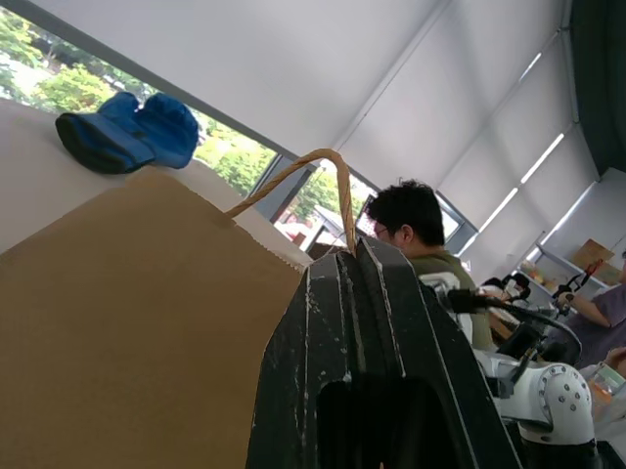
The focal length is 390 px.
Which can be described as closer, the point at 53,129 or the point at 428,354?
the point at 428,354

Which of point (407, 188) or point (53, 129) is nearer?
point (53, 129)

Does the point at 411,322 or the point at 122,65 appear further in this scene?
the point at 122,65

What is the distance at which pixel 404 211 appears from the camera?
1056 mm

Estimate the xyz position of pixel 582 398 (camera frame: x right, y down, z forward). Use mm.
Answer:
(243, 149, 349)

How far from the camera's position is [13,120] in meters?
0.485

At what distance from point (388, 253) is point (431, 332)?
0.88 inches

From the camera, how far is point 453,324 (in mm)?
66

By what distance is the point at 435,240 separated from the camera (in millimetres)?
1056

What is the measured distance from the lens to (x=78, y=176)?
482 millimetres

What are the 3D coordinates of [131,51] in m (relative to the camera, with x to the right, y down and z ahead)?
(-0.409, -0.410, 0.851)

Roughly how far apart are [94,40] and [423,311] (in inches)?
37.41

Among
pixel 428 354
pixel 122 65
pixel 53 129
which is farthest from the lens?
pixel 122 65

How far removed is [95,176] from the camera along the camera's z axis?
0.512 metres

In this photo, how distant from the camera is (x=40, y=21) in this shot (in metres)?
0.699

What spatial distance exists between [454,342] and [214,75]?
3.609 feet

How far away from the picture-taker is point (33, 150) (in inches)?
18.15

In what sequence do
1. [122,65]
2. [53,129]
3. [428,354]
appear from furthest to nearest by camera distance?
[122,65] > [53,129] > [428,354]

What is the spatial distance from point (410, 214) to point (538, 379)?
72.6 cm

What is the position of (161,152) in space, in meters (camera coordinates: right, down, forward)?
(-0.253, -0.136, 0.637)

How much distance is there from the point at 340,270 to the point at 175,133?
0.707 meters

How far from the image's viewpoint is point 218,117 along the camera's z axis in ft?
3.679

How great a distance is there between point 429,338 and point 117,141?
1.927 feet
